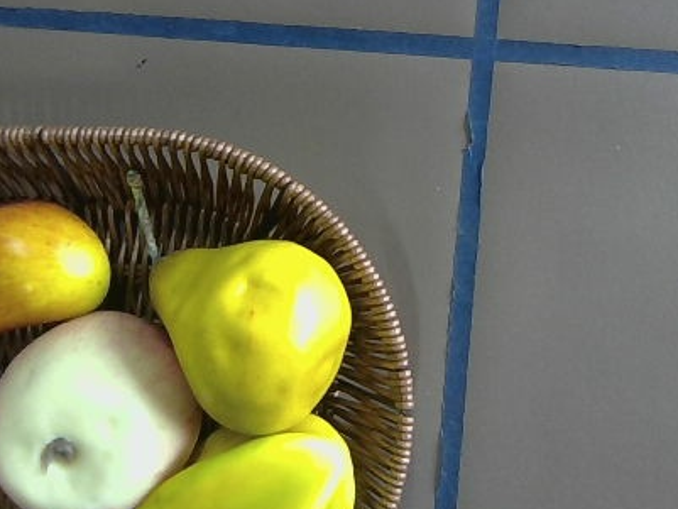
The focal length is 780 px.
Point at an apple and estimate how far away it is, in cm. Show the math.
Position in the image: (93, 413)
Edges: (44, 334), (131, 508)
Size in pixels = √((131 - 44)² + (508 - 334)²) = 195 px
Actual size ≈ 7.6 cm
Distance = focal length × actual size / size in pixels = 780 × 7.6 / 195 = 30.4 cm
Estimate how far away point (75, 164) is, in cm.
33.9
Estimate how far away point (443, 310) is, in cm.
36.2
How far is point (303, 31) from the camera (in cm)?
36.4
